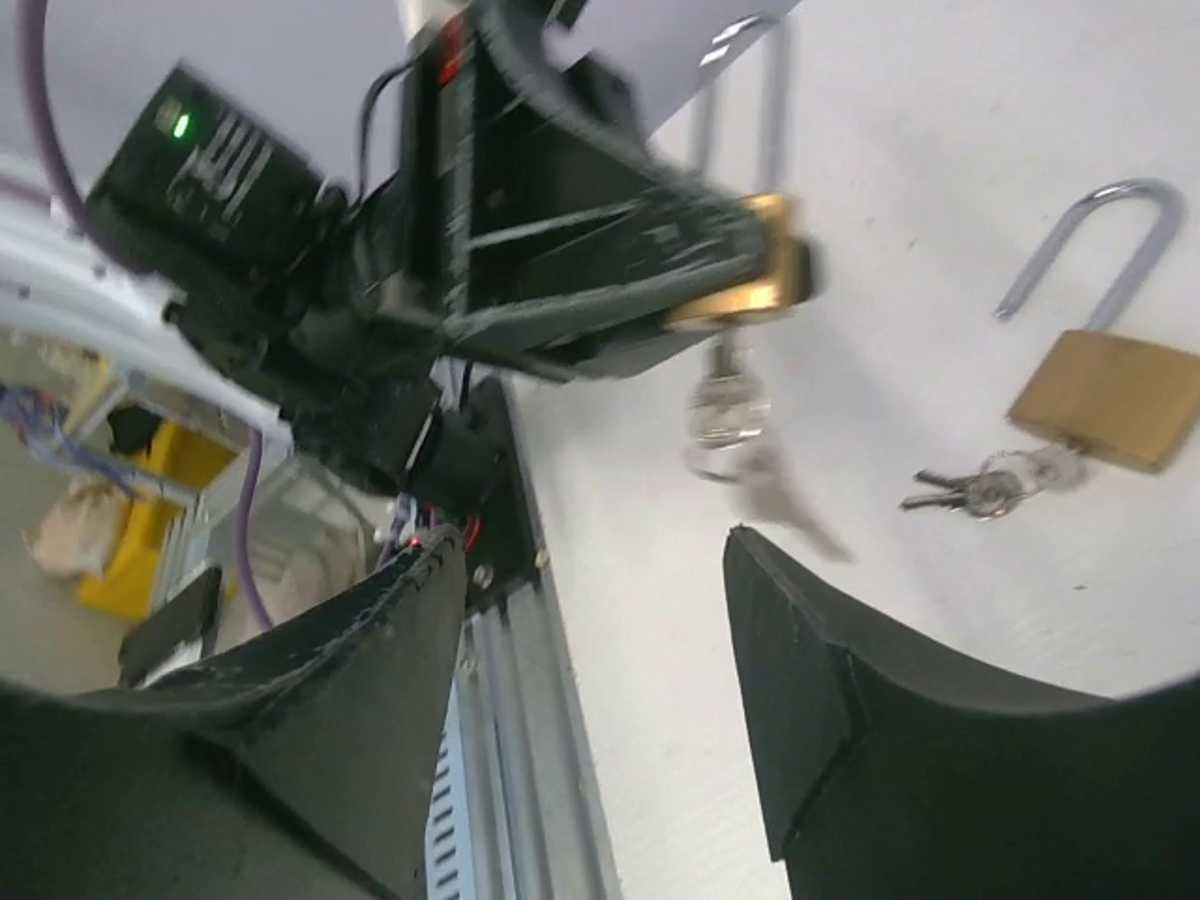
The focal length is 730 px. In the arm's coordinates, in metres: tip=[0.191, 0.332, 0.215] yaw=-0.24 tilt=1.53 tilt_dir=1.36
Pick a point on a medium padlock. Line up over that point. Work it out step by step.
Medium padlock: at (1114, 394)
Where the gripper would land: (923, 744)
Error right in the picture ~ 0.106 m
Error up in the picture ~ 0.106 m
Picture right, in the arm's axes = (cos(yaw), sin(yaw)) = (cos(-0.24), sin(-0.24)) = (0.971, -0.238)
Picture up, in the arm's axes = (-sin(yaw), cos(yaw)) = (0.238, 0.971)
Move = error right * picture right + error up * picture up = 0.106 * (0.971, -0.238) + 0.106 * (0.238, 0.971) = (0.128, 0.078) m
Goal = tip + move = (0.191, 0.332) + (0.128, 0.078) = (0.319, 0.410) m
Distance to move = sqrt(0.128**2 + 0.078**2) = 0.150 m
Lined up before moving (within 0.02 m)? 0.150 >= 0.02, so no
